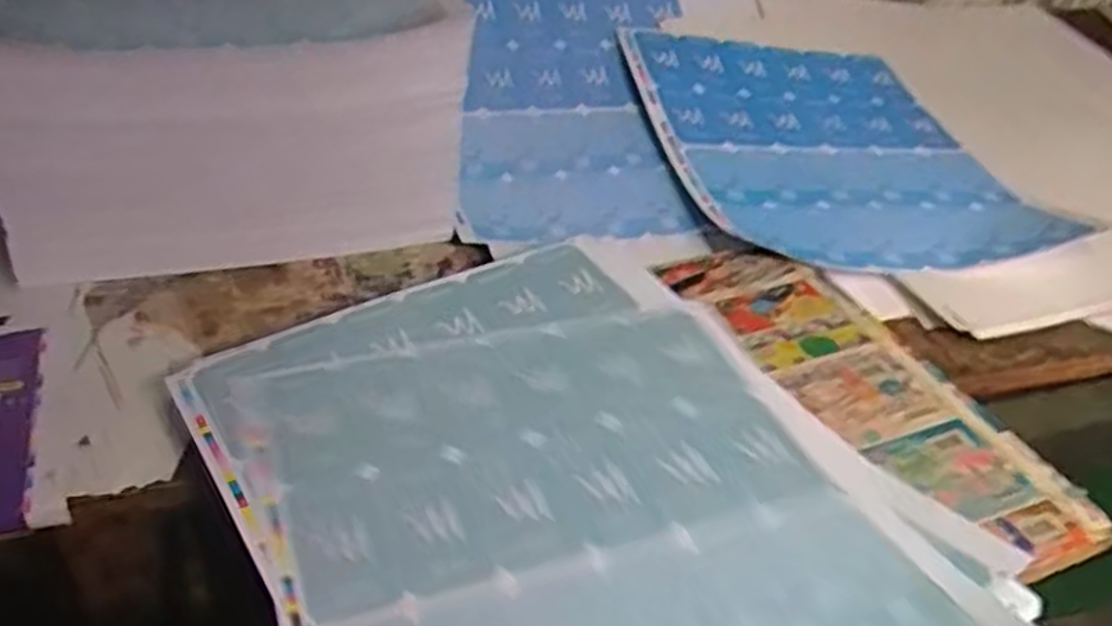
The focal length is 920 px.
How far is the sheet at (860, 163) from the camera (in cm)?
92.8
